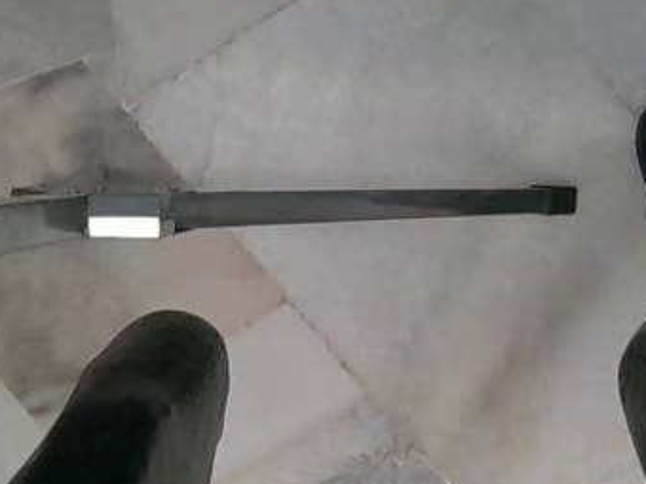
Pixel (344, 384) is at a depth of 663 millimeters.
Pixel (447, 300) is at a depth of 629 millimeters.
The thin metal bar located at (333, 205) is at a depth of 463 millimeters.
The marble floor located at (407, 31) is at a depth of 616 millimeters.
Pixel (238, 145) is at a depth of 667 millimeters.
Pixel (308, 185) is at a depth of 652 millimeters.
